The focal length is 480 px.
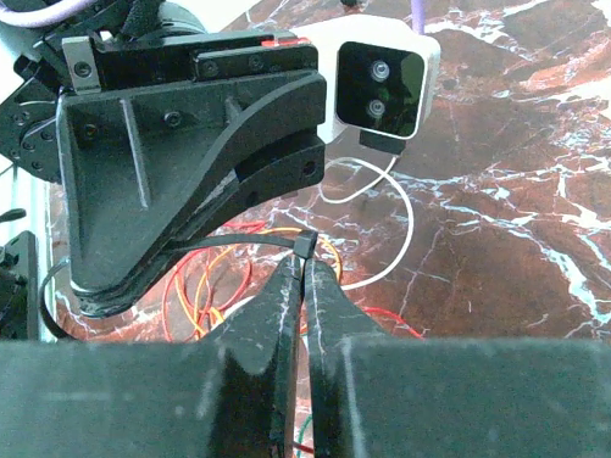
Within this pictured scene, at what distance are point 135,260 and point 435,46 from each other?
157 millimetres

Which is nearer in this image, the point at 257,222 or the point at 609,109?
the point at 609,109

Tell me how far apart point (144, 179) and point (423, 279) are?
167mm

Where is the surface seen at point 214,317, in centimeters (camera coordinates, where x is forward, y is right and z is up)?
(31.8, -6.0, -5.8)

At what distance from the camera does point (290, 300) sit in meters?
0.107

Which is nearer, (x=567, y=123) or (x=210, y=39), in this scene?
(x=210, y=39)

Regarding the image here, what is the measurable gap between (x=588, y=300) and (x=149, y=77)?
8.46 inches

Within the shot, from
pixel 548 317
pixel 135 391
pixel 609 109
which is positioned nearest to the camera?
pixel 135 391

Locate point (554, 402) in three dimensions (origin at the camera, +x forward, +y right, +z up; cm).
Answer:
(3.1, 1.6, -1.1)

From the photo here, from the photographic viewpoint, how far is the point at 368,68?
21.1 cm

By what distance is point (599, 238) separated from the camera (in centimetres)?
23.3

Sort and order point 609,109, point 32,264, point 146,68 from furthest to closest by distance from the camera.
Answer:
point 32,264
point 609,109
point 146,68

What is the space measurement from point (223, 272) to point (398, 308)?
13.4 centimetres

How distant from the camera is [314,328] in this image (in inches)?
3.53

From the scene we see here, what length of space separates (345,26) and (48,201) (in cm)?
46.1

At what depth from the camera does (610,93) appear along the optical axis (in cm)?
28.1

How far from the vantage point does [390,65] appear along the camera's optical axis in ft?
0.676

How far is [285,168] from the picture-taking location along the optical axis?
199 mm

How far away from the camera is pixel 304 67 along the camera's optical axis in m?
0.192

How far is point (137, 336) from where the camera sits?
34.0 cm

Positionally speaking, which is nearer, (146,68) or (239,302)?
(146,68)

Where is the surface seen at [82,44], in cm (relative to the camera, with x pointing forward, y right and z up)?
(16.4, -7.8, 6.5)

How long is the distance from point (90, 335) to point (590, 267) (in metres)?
0.335
